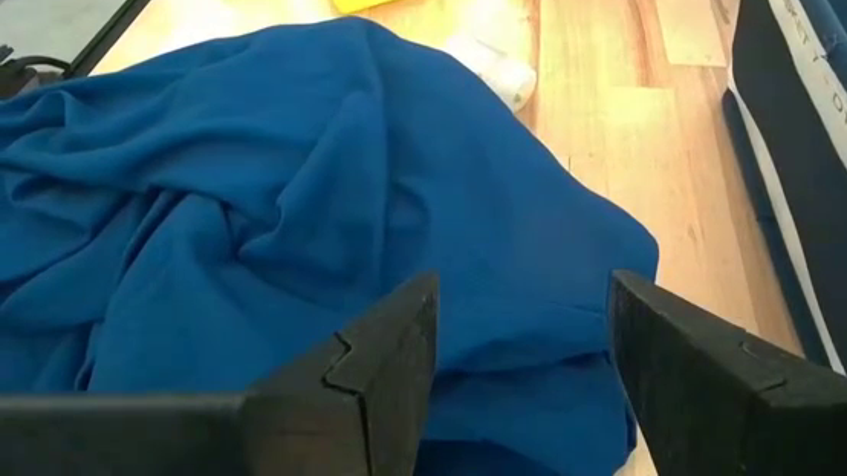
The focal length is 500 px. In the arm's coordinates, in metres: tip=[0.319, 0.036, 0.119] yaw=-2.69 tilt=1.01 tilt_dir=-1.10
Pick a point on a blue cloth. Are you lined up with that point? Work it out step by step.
Blue cloth: pixel (246, 178)
Where the gripper would land if lowered vertically: (523, 377)
Gap right in the picture ~ -0.103 m
Gap up in the picture ~ 0.070 m
Picture right, in the arm's axes = (cos(yaw), sin(yaw)) = (cos(-2.69), sin(-2.69)) = (-0.900, -0.436)
Picture up, in the arm's axes = (-sin(yaw), cos(yaw)) = (0.436, -0.900)
Move = gap right * picture right + gap up * picture up = -0.103 * (-0.900, -0.436) + 0.070 * (0.436, -0.900) = (0.123, -0.018) m
Target = tip + move = (0.319, 0.036) + (0.123, -0.018) = (0.442, 0.018) m
Distance to move = sqrt(0.123**2 + (-0.018)**2) = 0.124 m
Lined up (within 0.02 m)? 0.124 >= 0.02, so no
